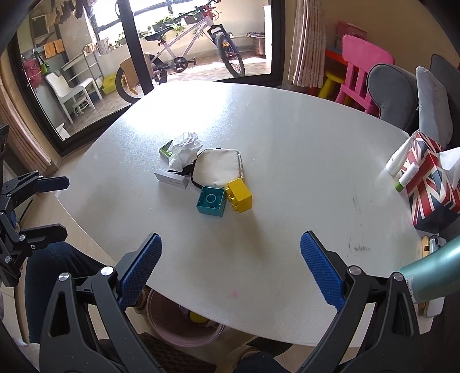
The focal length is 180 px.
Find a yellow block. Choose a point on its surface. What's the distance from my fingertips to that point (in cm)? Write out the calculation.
Where the fingertips would meet: pixel (231, 234), depth ~ 12.9 cm
Yellow block: pixel (239, 196), depth ~ 21.3 cm
Ahead = object depth - fingertip depth = 21.3 - 12.9 = 8.4 cm
Right of the fingertips ~ 1.0 cm
Down from the fingertips ~ -2.4 cm
Straight-line distance = sqrt(ahead**2 + right**2 + down**2) = sqrt(8.4**2 + 1.0**2 + (-2.4)**2) = 8.8 cm
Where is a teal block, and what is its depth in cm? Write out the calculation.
Location: (211, 201)
Edge pixels: (209, 215), (213, 187)
Span in the image = sqrt((213 - 209)**2 + (215 - 187)**2) = 28 px
True span ~ 3.7 cm
Distance = focal length * true span / span in the image = 180 * 3.7 / 28 = 23.8 cm
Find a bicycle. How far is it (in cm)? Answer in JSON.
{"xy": [190, 43], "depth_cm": 114.8}
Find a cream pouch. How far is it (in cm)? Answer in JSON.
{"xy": [218, 169], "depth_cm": 26.0}
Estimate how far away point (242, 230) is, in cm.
22.1
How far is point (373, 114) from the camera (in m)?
0.729
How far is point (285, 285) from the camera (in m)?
0.175
